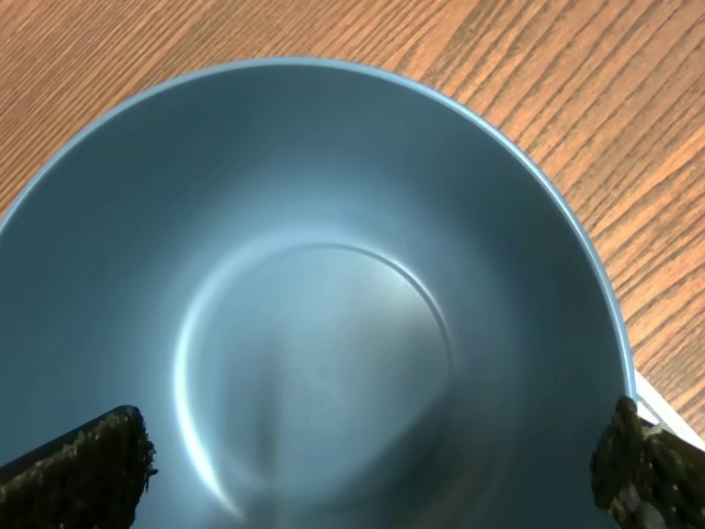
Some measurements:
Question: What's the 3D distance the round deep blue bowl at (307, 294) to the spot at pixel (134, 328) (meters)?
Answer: 0.061

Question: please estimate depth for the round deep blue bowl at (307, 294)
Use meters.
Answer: 0.181

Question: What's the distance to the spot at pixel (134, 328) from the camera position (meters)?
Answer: 0.169

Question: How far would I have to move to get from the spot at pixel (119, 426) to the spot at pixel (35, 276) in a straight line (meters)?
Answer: 0.070

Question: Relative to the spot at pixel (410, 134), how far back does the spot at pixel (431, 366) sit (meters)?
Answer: 0.041

